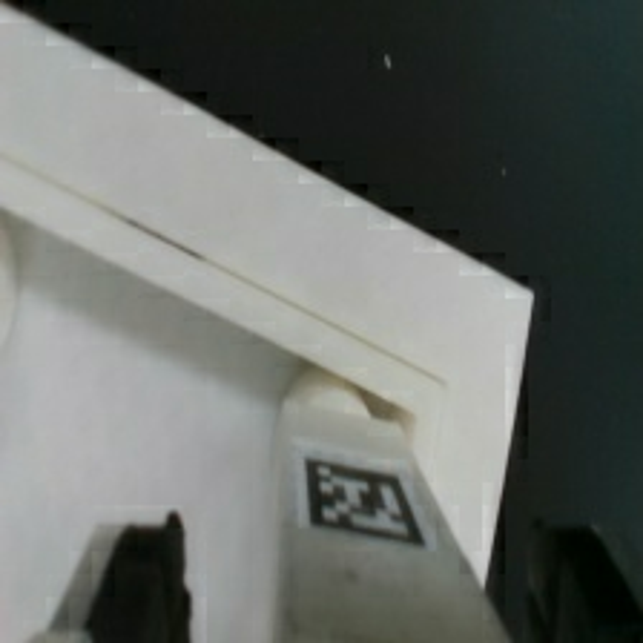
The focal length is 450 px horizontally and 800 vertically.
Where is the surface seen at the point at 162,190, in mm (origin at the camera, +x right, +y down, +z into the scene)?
(-41, -18, 114)

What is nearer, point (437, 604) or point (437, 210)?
point (437, 604)

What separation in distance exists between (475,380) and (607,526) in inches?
3.07

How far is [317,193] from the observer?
0.118 m

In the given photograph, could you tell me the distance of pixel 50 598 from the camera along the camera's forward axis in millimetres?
142

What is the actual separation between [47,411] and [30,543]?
0.024m

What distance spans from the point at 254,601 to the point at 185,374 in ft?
0.155

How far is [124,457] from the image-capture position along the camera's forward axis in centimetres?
14.2

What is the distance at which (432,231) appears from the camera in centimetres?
15.1

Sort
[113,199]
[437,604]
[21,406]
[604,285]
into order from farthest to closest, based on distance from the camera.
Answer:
[604,285], [21,406], [113,199], [437,604]

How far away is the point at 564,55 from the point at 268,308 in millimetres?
112

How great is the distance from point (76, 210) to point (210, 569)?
0.074m

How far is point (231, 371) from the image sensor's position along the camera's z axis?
143 mm

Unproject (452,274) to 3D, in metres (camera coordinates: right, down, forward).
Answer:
(0.034, -0.006, 0.123)

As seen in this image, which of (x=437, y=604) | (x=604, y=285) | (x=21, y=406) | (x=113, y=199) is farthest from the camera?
(x=604, y=285)

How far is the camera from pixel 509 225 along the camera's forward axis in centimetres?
15.4

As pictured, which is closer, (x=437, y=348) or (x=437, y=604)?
(x=437, y=604)

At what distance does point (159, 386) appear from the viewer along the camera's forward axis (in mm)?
142

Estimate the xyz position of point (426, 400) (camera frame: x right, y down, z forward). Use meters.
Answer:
(0.027, 0.013, 0.124)

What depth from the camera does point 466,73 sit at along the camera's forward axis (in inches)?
5.91

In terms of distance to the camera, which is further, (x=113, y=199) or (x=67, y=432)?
(x=67, y=432)

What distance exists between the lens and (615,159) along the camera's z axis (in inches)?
6.17

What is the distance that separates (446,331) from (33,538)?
13.0 cm
